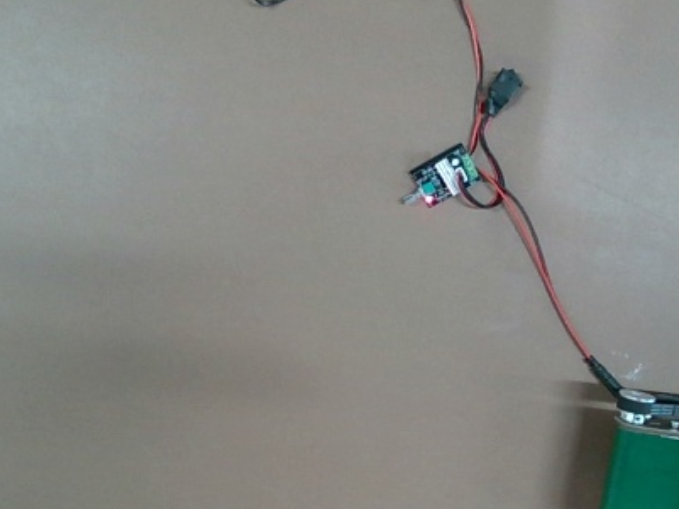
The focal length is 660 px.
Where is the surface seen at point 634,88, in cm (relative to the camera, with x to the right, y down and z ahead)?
(24.5, -13.8, 53.7)

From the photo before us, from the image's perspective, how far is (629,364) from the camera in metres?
0.554

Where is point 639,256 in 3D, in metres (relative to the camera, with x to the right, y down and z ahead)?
(0.256, 0.001, 0.547)

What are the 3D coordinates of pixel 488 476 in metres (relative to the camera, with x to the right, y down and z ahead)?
(0.132, 0.197, 0.567)

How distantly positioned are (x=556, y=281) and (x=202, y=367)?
31.4cm

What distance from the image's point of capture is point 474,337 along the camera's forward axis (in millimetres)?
559

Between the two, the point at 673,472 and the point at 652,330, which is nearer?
the point at 673,472

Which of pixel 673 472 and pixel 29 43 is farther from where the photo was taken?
pixel 29 43

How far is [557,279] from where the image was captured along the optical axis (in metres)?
0.552

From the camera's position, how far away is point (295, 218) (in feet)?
1.834

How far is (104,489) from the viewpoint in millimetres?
584

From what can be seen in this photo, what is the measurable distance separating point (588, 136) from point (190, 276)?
35.6 cm

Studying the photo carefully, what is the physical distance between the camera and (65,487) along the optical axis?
0.586 m

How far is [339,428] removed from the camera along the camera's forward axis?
0.571 meters

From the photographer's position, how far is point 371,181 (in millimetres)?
553

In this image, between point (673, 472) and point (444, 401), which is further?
point (444, 401)

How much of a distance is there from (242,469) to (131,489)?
10.2 centimetres

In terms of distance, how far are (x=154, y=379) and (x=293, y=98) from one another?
0.269 metres

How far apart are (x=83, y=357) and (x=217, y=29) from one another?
30.1cm

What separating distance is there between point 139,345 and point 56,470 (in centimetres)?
13.8

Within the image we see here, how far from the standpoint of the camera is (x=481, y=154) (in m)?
0.546
